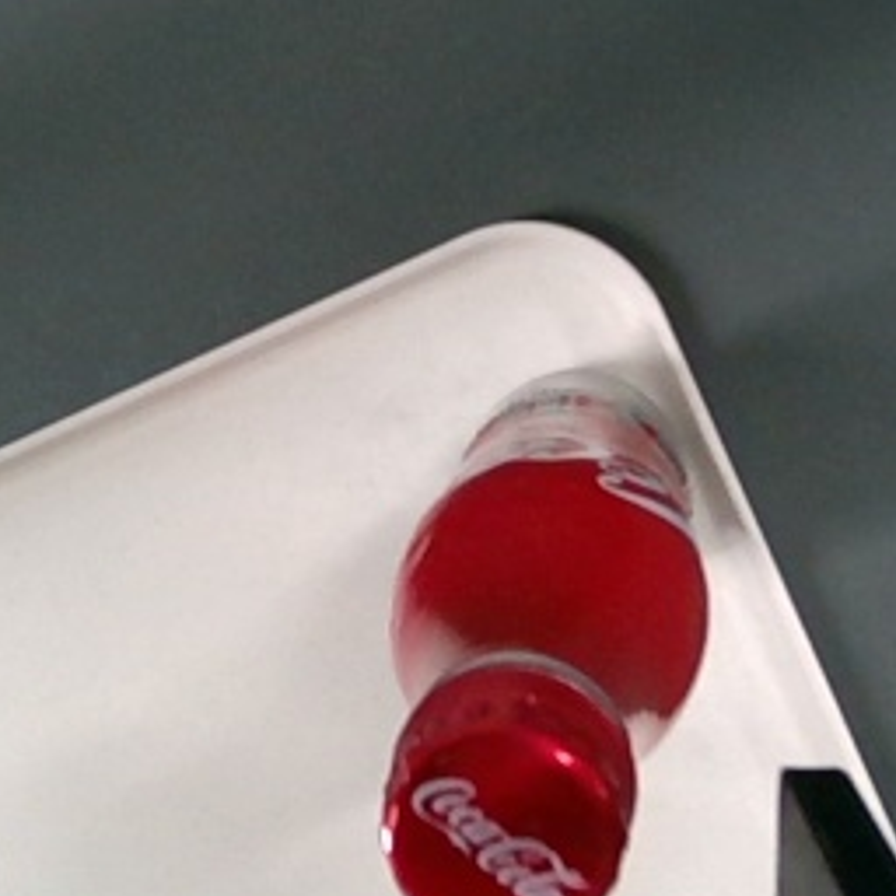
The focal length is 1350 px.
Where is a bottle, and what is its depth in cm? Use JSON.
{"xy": [530, 831], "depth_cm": 14.3}
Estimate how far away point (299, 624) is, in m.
0.329
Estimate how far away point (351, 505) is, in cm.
32.6
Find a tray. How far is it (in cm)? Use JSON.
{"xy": [127, 614], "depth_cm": 33.5}
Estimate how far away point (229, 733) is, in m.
0.334
